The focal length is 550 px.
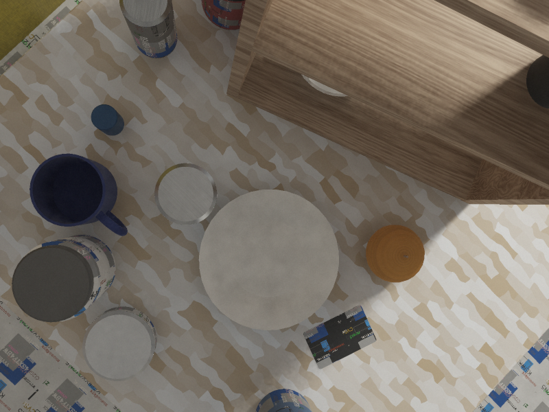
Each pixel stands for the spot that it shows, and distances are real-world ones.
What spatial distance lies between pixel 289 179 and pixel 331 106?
108 millimetres

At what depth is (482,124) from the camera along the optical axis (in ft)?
1.663

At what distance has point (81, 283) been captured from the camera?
0.556m

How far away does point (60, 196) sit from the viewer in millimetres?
684

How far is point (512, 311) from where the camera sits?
0.764 meters

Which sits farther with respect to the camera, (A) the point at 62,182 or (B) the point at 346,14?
(A) the point at 62,182

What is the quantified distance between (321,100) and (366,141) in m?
0.078

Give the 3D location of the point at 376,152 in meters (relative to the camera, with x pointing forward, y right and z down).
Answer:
(0.724, 0.133, -0.069)

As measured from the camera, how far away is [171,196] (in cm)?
58.5

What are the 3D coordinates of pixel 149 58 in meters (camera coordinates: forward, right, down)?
(0.701, -0.158, -0.187)

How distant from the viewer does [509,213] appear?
763mm

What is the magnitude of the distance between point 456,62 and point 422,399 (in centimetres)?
46.4

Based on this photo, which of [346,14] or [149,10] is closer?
[346,14]

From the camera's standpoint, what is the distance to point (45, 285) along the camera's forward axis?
0.551m

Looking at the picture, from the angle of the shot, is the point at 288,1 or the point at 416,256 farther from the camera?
the point at 416,256

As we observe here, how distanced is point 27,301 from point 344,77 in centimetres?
37.5

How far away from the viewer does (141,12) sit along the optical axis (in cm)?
56.9
